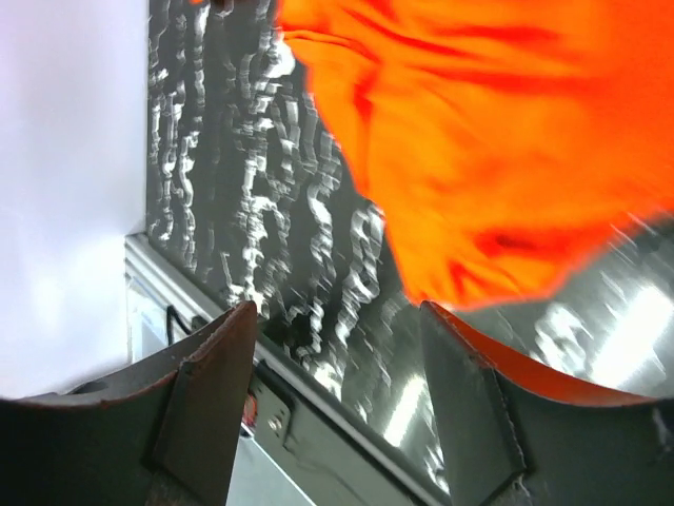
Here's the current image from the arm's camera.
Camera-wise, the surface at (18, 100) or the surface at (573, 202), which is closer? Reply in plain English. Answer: That would be the surface at (573, 202).
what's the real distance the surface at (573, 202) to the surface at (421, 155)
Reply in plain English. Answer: Around 97 millimeters.
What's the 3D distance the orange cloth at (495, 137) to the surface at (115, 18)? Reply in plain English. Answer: Estimated: 494 millimeters.
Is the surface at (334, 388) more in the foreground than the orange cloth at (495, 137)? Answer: no
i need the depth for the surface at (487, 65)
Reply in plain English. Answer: The depth is 235 millimeters.
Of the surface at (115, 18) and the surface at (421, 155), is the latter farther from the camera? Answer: no
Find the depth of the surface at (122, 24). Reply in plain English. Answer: 501 millimeters, roughly.
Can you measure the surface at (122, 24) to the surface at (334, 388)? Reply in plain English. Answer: About 500 millimeters apart.
